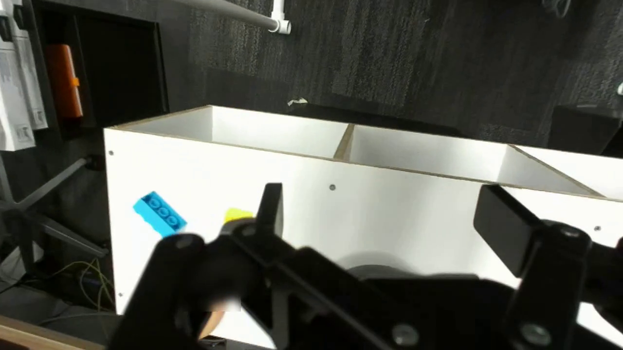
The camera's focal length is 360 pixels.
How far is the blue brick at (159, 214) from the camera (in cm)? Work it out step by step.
Real span ≈ 3.4 cm
Opposite edges: (150, 225), (169, 205)
Span in the image = √((169 − 150)² + (225 − 205)²) = 28 px
Distance = focal length × real span ÷ span in the image = 360 × 3.4 ÷ 28 = 43.7 cm
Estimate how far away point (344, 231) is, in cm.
44.9
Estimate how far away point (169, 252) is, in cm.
10.1
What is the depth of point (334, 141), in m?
0.71
